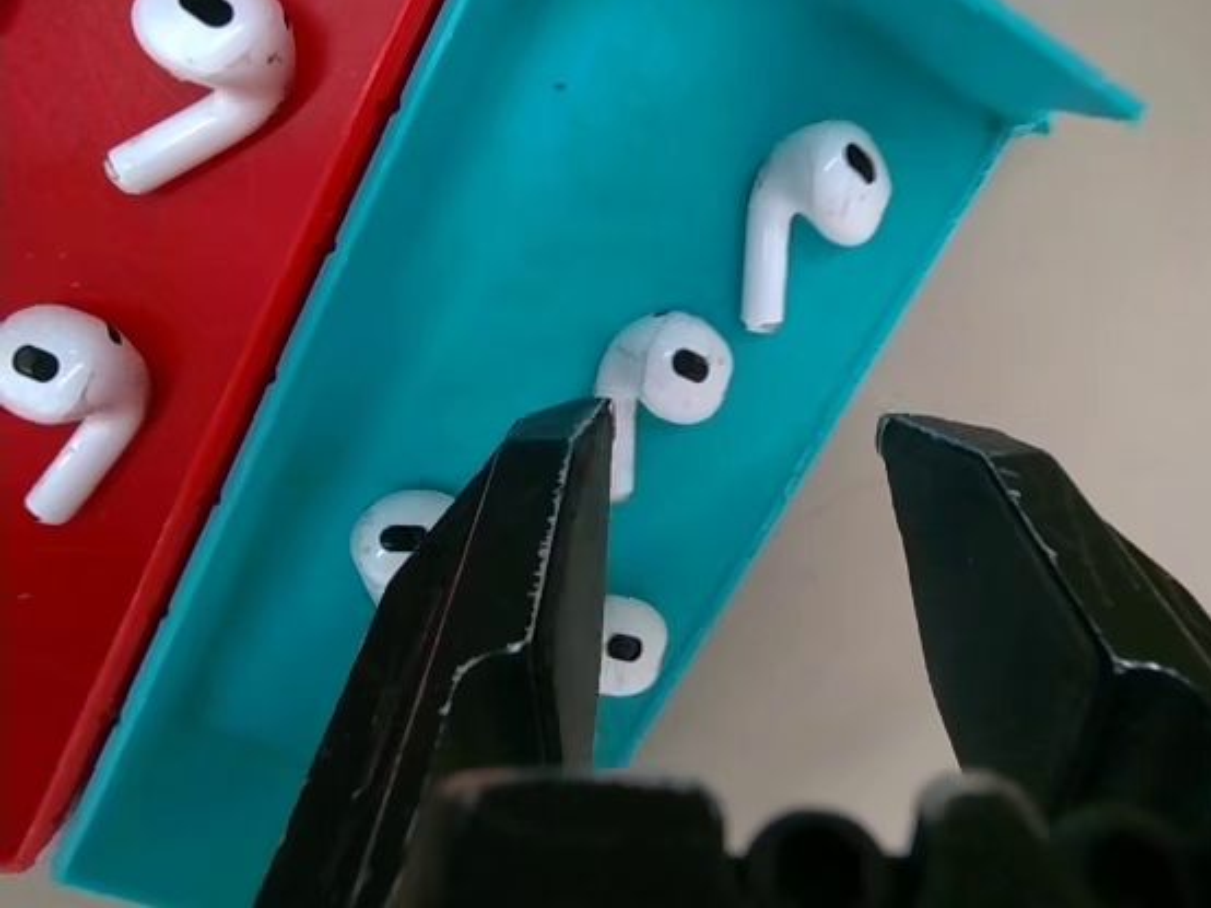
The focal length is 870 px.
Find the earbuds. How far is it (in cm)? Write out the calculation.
Location: (814, 204)
Endpoints: (744, 267), (872, 144)
Apparent span = √((872 − 744)² + (267 − 144)²) = 178 px
Physical span ≈ 2.4 cm
Depth = focal length × physical span ÷ apparent span = 870 × 2.4 ÷ 178 = 11.7 cm
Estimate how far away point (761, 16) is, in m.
0.118
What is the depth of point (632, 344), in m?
0.122
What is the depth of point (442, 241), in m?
0.118
